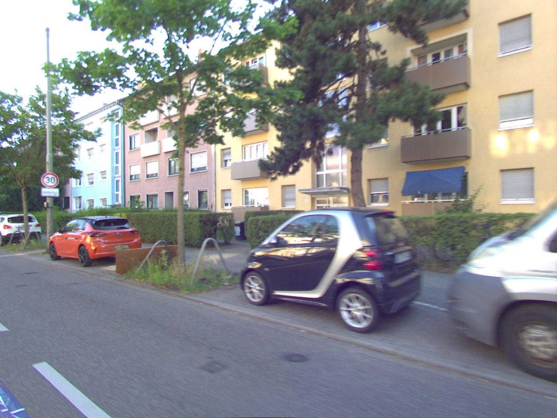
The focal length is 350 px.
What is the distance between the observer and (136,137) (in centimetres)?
3199

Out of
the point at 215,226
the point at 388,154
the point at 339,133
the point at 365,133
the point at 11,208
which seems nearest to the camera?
the point at 365,133

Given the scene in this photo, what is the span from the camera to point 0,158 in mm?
15266

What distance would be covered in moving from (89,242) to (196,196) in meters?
16.1

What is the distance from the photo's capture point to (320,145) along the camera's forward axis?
1211 cm

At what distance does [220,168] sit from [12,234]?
1226 cm

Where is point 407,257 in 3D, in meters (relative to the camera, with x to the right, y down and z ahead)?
(1.74, 0.63, 4.76)

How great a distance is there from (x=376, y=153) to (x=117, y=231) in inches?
468

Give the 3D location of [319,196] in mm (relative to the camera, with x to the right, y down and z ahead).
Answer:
(2209, -643, 18820)

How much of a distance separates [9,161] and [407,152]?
1711 cm

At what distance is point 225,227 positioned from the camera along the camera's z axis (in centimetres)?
1445

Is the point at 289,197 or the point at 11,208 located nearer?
the point at 289,197

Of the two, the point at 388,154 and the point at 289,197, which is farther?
the point at 289,197

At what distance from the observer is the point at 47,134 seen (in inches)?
584

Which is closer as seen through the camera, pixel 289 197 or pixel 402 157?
pixel 402 157

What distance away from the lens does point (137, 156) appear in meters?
31.3

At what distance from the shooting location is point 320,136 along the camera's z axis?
11.2m

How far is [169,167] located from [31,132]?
1304cm

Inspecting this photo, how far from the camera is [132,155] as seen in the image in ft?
104

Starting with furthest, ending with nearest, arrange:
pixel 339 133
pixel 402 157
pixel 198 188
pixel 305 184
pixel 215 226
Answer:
pixel 198 188
pixel 305 184
pixel 402 157
pixel 215 226
pixel 339 133

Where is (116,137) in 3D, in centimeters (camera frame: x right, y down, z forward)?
(-1652, -715, 3484)

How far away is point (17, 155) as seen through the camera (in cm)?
1524

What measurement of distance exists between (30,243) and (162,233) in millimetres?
7348
